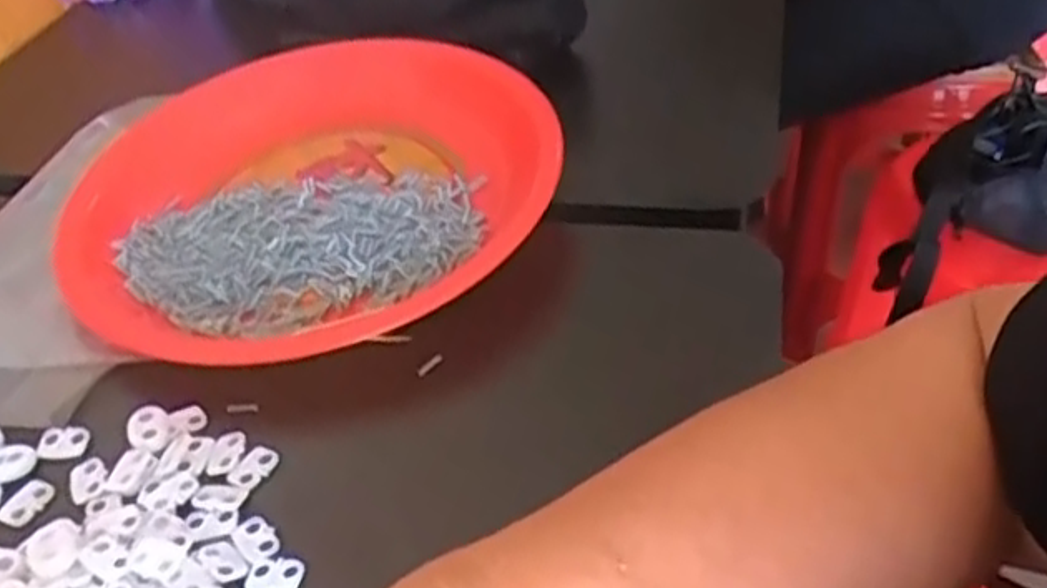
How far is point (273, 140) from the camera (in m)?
0.466
